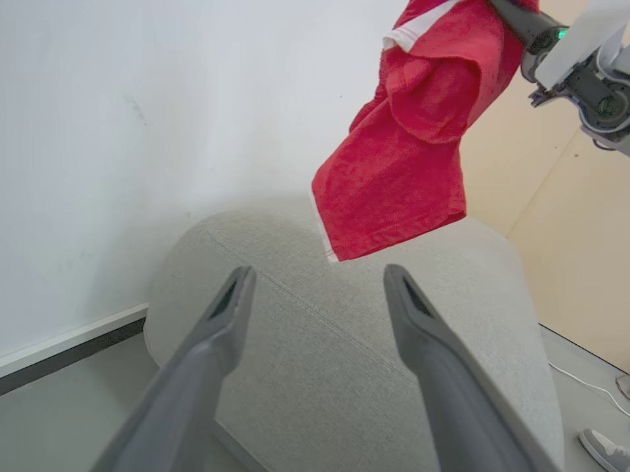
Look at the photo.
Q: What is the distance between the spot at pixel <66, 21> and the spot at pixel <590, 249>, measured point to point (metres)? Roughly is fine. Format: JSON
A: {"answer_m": 1.53}
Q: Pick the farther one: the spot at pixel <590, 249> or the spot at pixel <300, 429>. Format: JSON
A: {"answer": "spot at pixel <590, 249>"}
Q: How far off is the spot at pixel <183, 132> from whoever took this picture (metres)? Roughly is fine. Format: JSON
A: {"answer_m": 0.50}
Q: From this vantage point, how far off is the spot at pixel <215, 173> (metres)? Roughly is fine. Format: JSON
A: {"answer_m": 0.60}
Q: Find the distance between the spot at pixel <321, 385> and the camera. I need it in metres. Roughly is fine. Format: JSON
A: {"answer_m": 0.35}
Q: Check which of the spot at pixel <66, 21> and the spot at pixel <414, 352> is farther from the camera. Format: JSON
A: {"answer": "spot at pixel <66, 21>"}
